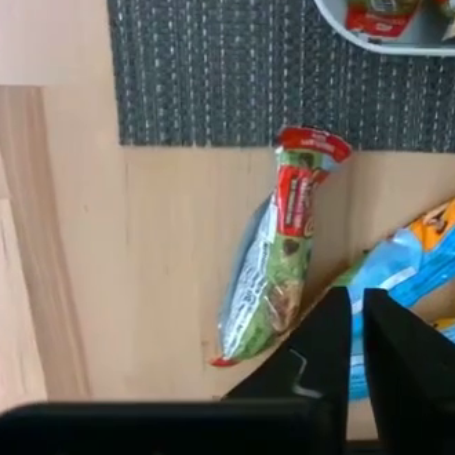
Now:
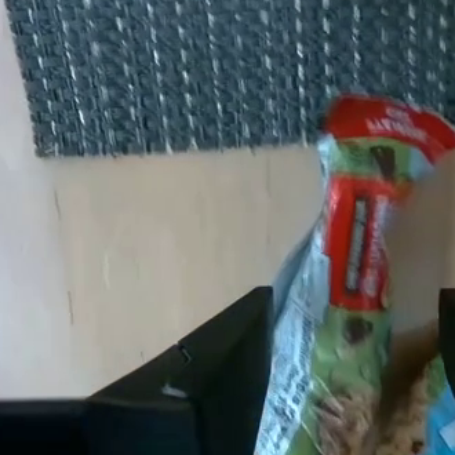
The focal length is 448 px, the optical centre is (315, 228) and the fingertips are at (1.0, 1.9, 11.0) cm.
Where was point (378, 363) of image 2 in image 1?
[302, 266]
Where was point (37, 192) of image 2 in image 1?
[116, 164]
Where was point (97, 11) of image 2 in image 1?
[162, 68]
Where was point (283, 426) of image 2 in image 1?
[249, 306]
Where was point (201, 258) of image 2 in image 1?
[207, 207]
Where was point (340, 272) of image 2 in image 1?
[283, 215]
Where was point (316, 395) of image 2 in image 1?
[268, 286]
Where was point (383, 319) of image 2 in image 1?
[305, 242]
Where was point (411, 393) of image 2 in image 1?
[323, 293]
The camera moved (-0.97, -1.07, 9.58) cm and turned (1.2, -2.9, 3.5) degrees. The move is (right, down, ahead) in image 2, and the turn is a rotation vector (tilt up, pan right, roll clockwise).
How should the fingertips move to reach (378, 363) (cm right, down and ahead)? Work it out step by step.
Match in image 1: (302, 266)
Lens distortion: small
Corrected for the turn = (302, 266) rotated by (-1.2, 2.9, -3.5) degrees = (327, 275)
Disparity in y = 275 - 363 = -88 px
Pixels from centre = 275 - 228 = 47 px
Depth = (focal length · move down - pixels from centre · move ahead) / disparity = (448 · (-1.07) - 47 · 9.58) / (-88) = (-479.36 - 450.26) / (-88) = -929.62 / (-88) = 10.6 cm
Right of the camera = (x - centre x) · depth / focal length = (378 - 315) · 10.6 / 448 = 1.5 cm
Down from the camera = (y - centre y) · depth / focal length = (363 - 228) · 10.6 / 448 = 3.2 cm
From the fingertips = (right, down, depth) - fingertips = (1.5, 3.2, 10.6) - (1.0, 1.9, 11.0) = (0.5, 1.3, -0.4) cm
Between the fingers? maybe
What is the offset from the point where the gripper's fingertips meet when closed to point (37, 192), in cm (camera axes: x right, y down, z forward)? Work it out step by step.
Match in image 1: (116, 164)
Lens distortion: small
Corrected for the turn = (116, 164) rotated by (-1.2, 2.9, -3.5) degrees = (140, 186)
Disparity in x = 140 - 37 = 103 px
Pixels from centre = 140 - 315 = -175 px
Depth = (focal length · move right - pixels from centre · move ahead) / disparity = (448 · (-0.97) - (-175) · 9.58) / 103 = (-434.56 - (-1676.5)) / 103 = 1241.94 / 103 = 12.1 cm
Right of the camera = (x - centre x) · depth / focal length = (37 - 315) · 12.1 / 448 = -7.5 cm
Down from the camera = (y - centre y) · depth / focal length = (192 - 228) · 12.1 / 448 = -1.0 cm
From the fingertips = (right, down, depth) - fingertips = (-7.5, -1.0, 12.1) - (1.0, 1.9, 11.0) = (-8.5, -2.9, 1.1) cm
Between the fingers? no
